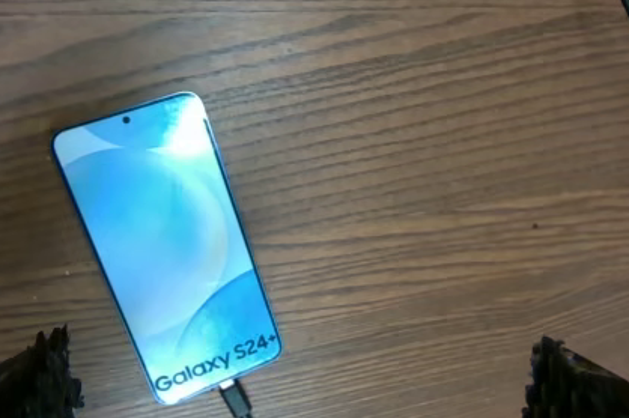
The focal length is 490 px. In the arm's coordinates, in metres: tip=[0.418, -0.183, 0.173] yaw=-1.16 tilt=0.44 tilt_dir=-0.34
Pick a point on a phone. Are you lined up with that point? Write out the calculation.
Phone: at (140, 160)
Where the gripper would land: (200, 217)
Gap right in the picture ≈ -0.028 m
Gap up in the picture ≈ 0.030 m
Picture right, in the arm's axes = (cos(yaw), sin(yaw)) = (cos(-1.16), sin(-1.16)) = (0.399, -0.917)
Picture up, in the arm's axes = (-sin(yaw), cos(yaw)) = (0.917, 0.399)
Move = gap right × picture right + gap up × picture up = -0.028 × (0.399, -0.917) + 0.030 × (0.917, 0.399) = (0.016, 0.038) m
Target = tip + move = (0.418, -0.183) + (0.016, 0.038) = (0.434, -0.145) m
Distance to move = √(0.016² + 0.038²) = 0.041 m
Lined up (within 0.02 m)? 0.041 ≥ 0.02, so no
